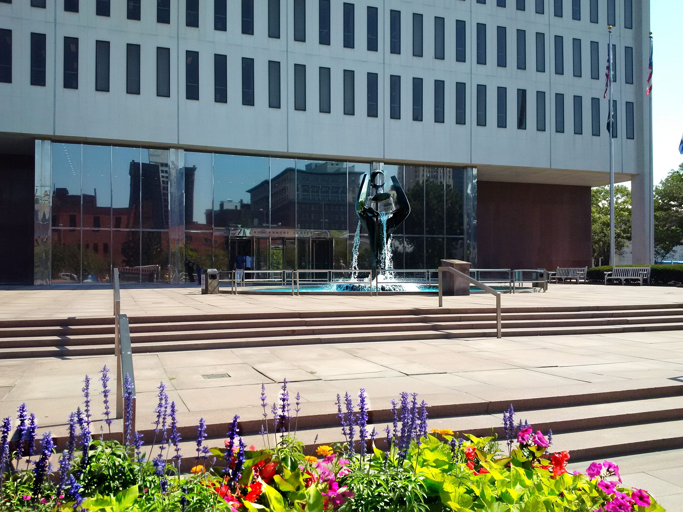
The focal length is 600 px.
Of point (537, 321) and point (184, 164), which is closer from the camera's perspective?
point (537, 321)

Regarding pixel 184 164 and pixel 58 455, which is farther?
pixel 184 164

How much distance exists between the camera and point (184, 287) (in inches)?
1069

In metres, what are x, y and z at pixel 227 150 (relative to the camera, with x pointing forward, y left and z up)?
(30.22, 5.79, 5.33)

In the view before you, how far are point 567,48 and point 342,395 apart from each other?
1425 inches

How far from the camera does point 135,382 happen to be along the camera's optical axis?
7113mm

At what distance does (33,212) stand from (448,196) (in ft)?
75.2

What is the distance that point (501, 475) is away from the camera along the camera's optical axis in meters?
3.40

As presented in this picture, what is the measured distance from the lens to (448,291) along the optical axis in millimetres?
19016

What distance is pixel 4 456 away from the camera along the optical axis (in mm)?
3172

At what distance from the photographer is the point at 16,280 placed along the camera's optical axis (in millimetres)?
31578

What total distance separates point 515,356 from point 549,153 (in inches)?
1142

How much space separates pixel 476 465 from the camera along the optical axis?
3748mm

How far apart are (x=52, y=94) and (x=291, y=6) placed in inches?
488

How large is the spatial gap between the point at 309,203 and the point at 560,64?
18.1 meters

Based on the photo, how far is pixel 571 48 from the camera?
3697cm

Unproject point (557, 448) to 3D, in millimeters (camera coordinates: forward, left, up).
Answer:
(5441, -1965, -1757)

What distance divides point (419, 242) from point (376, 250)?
11.9m

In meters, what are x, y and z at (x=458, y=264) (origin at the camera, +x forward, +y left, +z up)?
(18.53, -3.61, -0.27)

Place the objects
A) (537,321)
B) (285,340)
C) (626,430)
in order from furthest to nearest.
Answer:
(537,321) → (285,340) → (626,430)

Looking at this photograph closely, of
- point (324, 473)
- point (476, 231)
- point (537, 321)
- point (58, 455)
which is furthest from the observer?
point (476, 231)

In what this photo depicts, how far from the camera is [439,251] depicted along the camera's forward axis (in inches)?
1375

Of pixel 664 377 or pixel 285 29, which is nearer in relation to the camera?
pixel 664 377
